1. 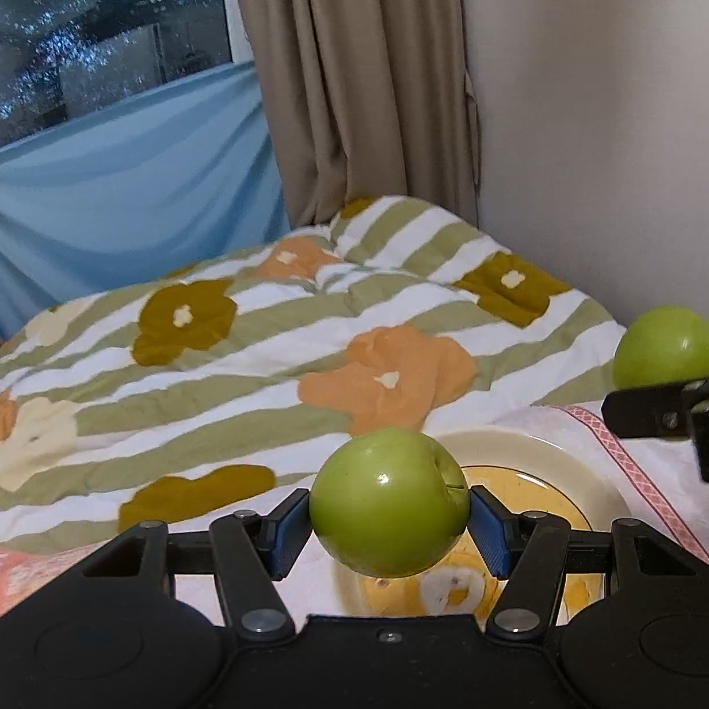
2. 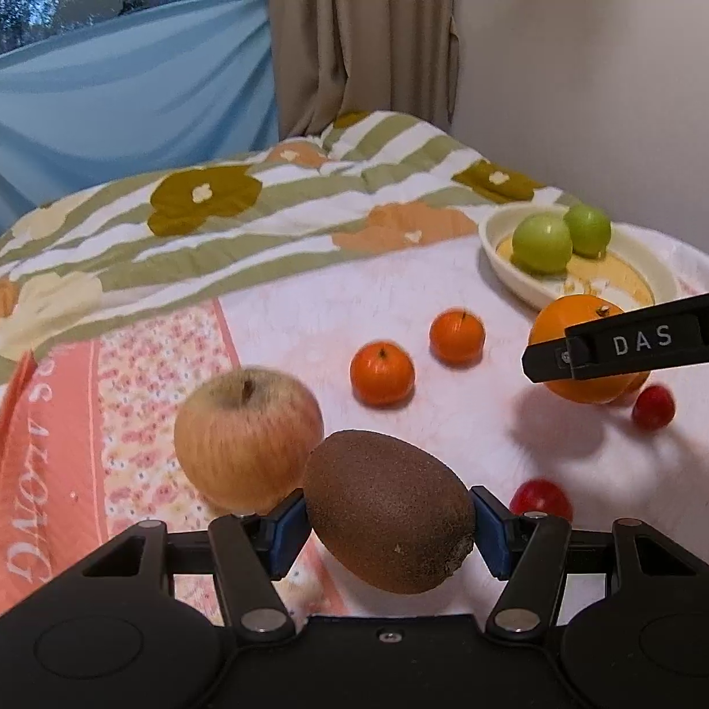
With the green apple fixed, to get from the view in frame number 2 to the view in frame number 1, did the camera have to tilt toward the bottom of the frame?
No.
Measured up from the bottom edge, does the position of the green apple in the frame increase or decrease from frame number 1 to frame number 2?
Increase.
